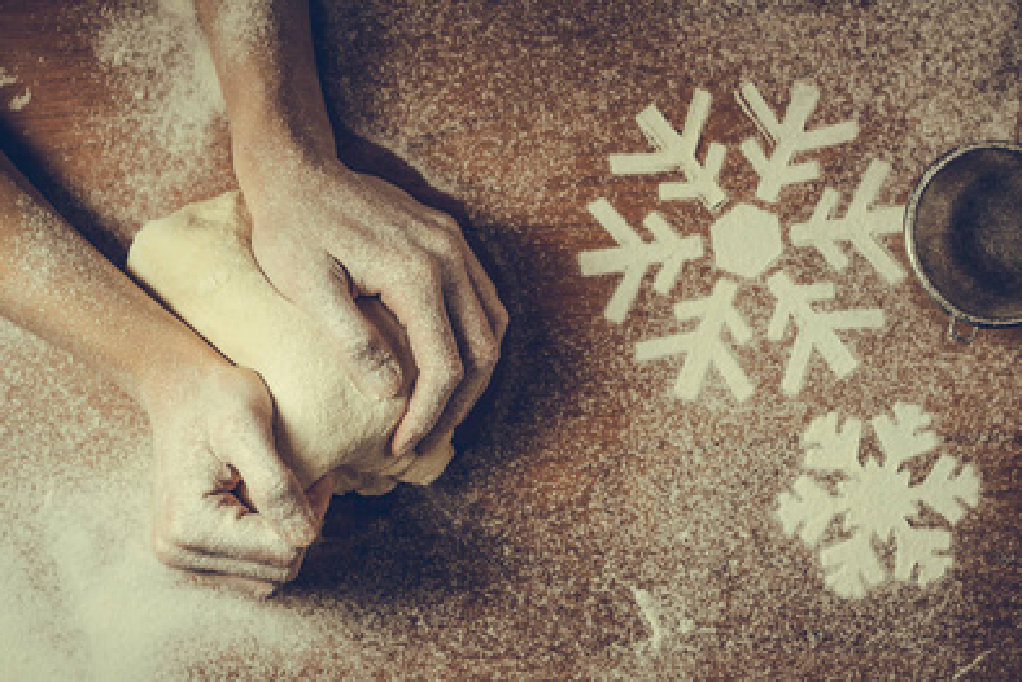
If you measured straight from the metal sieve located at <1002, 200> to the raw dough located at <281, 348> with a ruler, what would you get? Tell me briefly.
It comes to 349 millimetres.

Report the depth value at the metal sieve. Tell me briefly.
Approximately 459 millimetres.

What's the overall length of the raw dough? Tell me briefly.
I make the raw dough about 156 millimetres.

